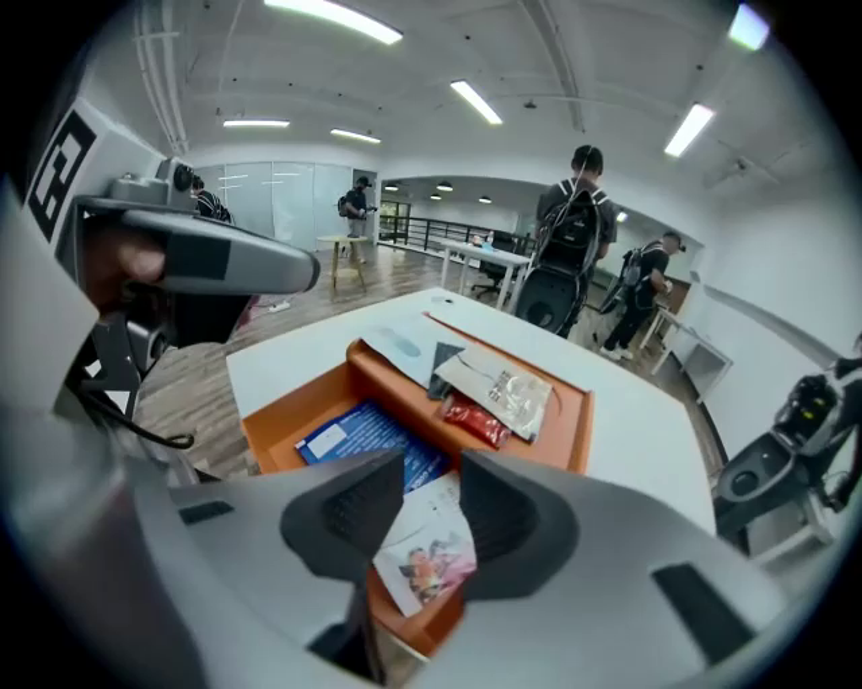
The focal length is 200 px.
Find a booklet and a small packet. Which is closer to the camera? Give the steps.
Booklet: at (364, 429), depth ≈ 19.1 cm
Small packet: at (459, 409), depth ≈ 16.0 cm
Comparison: 16.0 < 19.1
Answer: small packet
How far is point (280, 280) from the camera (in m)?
0.086
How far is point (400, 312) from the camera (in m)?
0.468
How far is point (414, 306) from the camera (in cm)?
50.7
